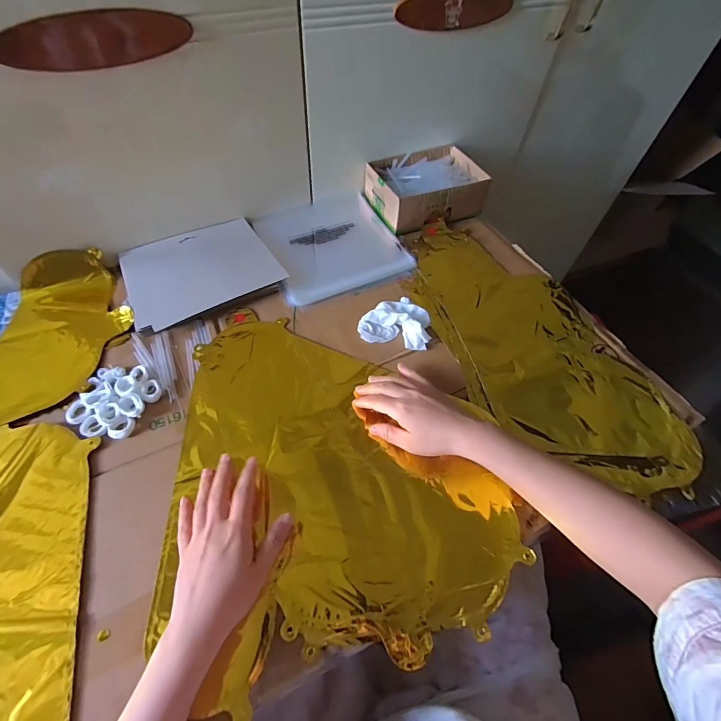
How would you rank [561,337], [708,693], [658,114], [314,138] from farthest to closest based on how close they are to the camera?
1. [658,114]
2. [314,138]
3. [561,337]
4. [708,693]

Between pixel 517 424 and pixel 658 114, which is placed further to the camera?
pixel 658 114

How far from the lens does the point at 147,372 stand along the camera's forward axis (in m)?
0.482

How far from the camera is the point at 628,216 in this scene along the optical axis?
1.428 metres

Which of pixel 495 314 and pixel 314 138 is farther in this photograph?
pixel 314 138

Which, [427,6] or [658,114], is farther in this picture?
[658,114]

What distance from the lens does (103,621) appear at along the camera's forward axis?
355 millimetres

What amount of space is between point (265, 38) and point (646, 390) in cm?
74.3

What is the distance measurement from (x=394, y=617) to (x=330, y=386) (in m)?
0.246

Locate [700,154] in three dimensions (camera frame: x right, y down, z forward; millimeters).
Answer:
(1074, -655, 1180)

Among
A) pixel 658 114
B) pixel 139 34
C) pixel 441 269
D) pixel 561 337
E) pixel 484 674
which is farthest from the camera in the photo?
pixel 658 114

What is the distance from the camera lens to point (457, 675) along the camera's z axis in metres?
0.497

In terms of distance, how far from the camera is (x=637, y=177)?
1340 mm

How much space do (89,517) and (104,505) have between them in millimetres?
15

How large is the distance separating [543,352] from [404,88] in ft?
1.762

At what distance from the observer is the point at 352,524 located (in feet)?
1.339

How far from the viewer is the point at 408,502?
1.387 ft

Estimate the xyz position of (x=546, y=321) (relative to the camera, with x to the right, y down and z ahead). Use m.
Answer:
(0.277, -0.061, 0.571)

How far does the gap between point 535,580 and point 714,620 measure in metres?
0.280

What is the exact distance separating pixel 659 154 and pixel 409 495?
1511mm

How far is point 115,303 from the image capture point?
21.37 inches

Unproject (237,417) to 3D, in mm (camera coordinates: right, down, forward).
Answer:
(-143, 64, 458)

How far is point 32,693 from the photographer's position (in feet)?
1.071
